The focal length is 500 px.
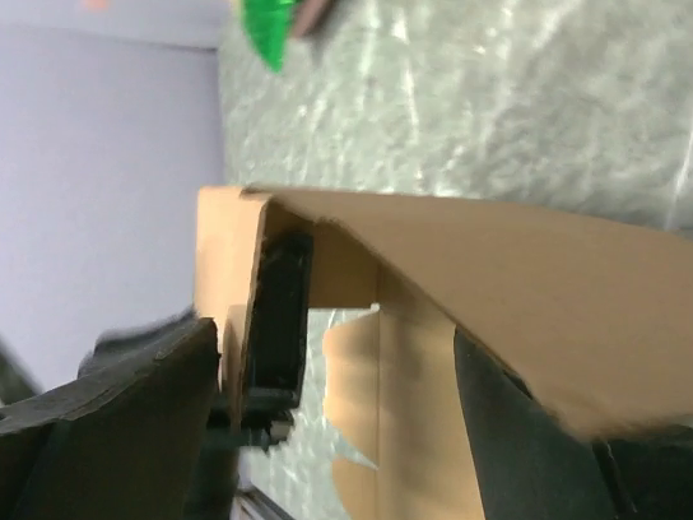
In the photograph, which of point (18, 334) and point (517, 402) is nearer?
point (517, 402)

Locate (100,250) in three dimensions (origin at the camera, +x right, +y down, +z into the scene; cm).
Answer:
(-36.0, -1.4, 73.3)

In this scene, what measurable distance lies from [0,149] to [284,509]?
62.0cm

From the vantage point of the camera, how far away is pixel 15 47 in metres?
0.732

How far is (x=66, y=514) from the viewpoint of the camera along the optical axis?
0.072m

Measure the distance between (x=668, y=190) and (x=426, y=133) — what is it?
0.540 feet

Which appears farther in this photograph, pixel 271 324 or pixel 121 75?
pixel 121 75

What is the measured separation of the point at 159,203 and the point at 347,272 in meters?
0.587

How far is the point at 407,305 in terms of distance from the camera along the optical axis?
0.920ft

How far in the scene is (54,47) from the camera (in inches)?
29.66

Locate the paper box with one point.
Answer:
[547,311]

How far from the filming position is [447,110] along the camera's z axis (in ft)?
1.004

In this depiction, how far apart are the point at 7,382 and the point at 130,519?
7.04 inches

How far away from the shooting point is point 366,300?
290mm

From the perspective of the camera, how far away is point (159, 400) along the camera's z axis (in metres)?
0.105

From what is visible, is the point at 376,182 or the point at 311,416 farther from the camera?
the point at 311,416

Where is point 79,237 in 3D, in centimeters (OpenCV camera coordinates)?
(-38.5, -3.2, 72.4)

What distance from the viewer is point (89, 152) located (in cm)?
75.0
